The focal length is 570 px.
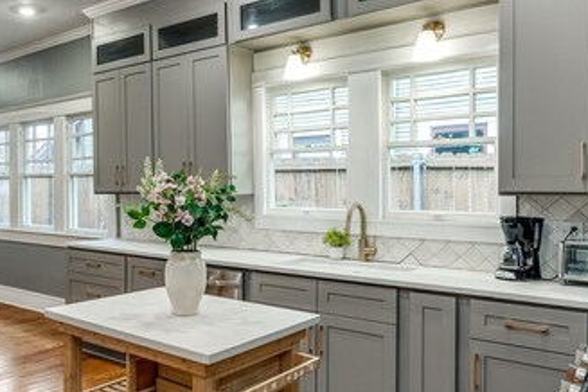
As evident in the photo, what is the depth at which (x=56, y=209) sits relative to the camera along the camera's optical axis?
5.70 meters

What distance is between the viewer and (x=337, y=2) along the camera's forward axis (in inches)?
134

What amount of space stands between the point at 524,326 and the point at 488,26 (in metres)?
1.60

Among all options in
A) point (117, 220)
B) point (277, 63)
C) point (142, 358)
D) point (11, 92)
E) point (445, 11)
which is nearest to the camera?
point (142, 358)

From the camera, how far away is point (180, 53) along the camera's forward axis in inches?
161

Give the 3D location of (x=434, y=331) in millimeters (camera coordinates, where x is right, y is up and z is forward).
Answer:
(645, -643, 2845)

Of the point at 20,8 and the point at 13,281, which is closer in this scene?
the point at 20,8

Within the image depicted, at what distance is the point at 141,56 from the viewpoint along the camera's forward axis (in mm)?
4332

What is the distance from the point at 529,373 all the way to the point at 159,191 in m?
1.78

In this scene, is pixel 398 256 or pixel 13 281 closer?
pixel 398 256

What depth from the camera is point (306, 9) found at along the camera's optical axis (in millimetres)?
3494

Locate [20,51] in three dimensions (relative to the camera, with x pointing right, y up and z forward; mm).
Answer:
(-3033, 1611, 5964)

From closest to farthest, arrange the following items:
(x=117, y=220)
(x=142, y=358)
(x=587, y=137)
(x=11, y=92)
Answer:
(x=142, y=358) < (x=587, y=137) < (x=117, y=220) < (x=11, y=92)

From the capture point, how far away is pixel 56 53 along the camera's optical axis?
5640 millimetres

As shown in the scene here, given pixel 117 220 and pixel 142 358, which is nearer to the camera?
pixel 142 358

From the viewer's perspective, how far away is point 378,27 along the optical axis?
3602mm

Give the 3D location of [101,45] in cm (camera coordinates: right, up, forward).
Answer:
(-162, 126, 462)

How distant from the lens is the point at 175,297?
6.86ft

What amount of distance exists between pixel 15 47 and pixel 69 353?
5030 mm

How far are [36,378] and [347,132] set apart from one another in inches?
109

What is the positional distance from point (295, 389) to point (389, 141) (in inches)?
76.4

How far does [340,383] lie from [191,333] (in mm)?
1481

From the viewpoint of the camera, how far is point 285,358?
6.96ft
